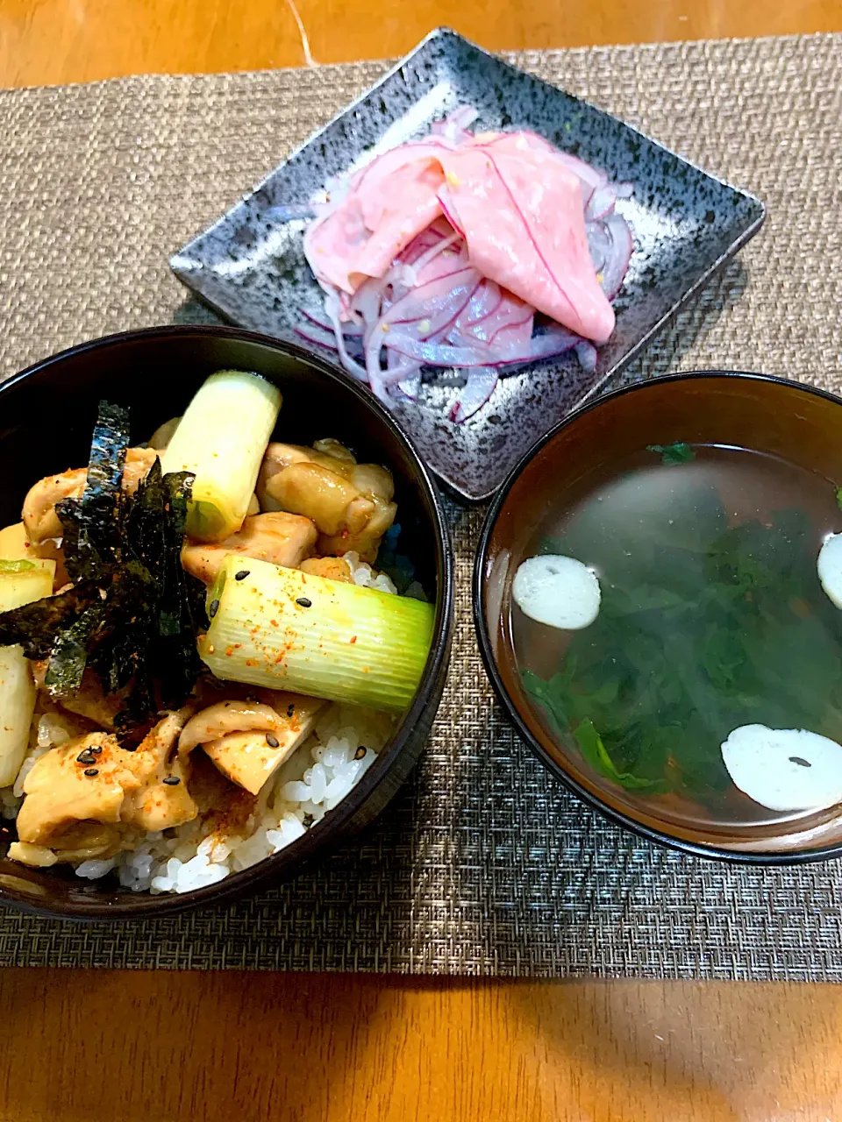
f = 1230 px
distance from camera to the black ceramic square plate? Approximately 456 mm.
Tell me the distance between the camera and the sliced pink ham located at (465,261). Approximately 431 mm.
If I'm looking through this camera, how far away is the grilled chicken piece located at (104,791)? Approximately 298 mm.
Depth of the charred leek segment located at (316,635) from the viewer? Approximately 311 mm.
